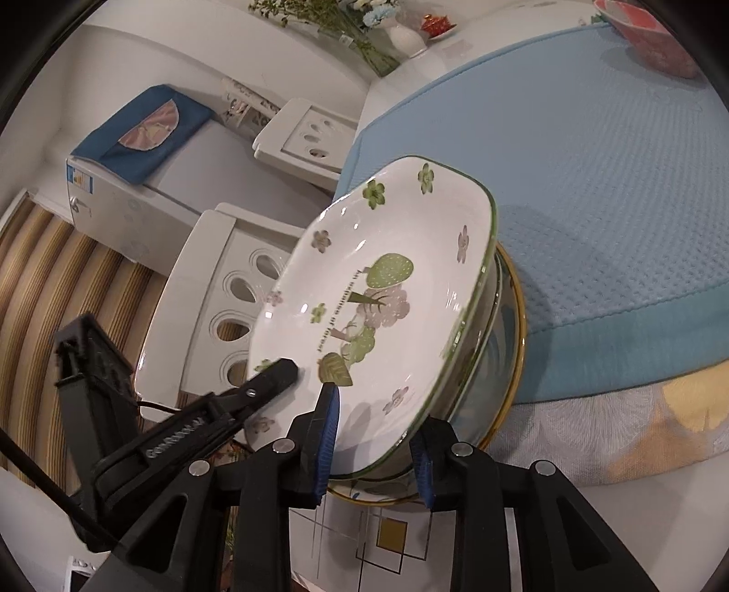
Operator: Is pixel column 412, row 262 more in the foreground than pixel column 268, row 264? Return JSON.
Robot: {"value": true}
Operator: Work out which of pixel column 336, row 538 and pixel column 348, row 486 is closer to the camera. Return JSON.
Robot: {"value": "pixel column 348, row 486"}
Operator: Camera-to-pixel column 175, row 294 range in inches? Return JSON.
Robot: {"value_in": 12}
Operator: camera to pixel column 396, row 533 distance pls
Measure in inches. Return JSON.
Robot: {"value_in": 6}
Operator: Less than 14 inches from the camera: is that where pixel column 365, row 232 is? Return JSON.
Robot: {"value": true}
